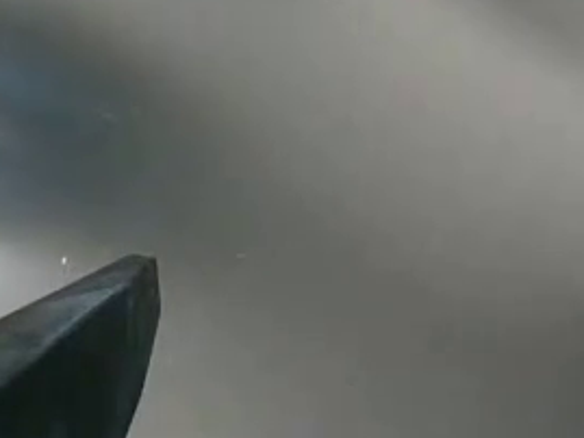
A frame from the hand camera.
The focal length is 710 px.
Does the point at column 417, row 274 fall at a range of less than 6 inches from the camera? nope
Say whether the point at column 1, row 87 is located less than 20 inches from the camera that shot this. yep
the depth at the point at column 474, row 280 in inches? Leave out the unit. 9.3
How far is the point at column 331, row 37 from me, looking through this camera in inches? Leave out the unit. 11.0
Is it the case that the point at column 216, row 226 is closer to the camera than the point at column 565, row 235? nope
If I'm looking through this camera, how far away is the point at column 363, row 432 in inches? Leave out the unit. 10.0
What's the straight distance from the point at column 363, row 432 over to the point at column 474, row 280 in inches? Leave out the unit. 2.6
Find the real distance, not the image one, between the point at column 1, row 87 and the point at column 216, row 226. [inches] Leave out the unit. 7.1
